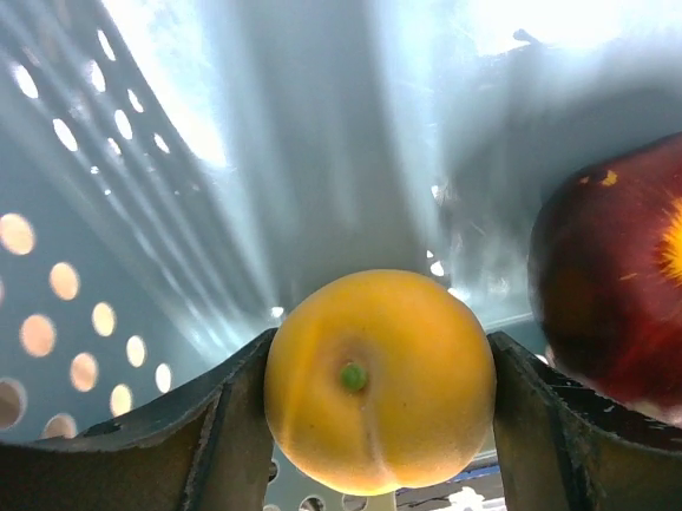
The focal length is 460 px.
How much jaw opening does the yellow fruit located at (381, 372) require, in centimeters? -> 6cm
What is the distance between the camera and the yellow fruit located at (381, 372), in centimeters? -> 11cm
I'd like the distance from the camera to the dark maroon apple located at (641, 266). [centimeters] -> 10cm
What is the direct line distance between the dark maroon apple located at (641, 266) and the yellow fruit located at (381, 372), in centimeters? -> 6cm
